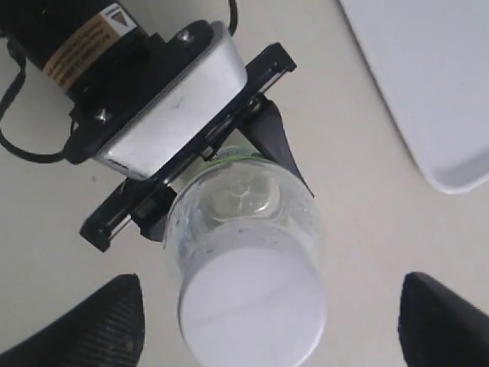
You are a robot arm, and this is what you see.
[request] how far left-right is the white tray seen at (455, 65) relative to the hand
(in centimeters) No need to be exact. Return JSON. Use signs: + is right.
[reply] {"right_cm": 17}
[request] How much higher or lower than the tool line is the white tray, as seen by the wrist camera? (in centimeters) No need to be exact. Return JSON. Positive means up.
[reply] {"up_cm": 4}
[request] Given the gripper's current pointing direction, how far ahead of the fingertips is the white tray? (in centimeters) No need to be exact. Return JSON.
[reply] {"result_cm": 29}
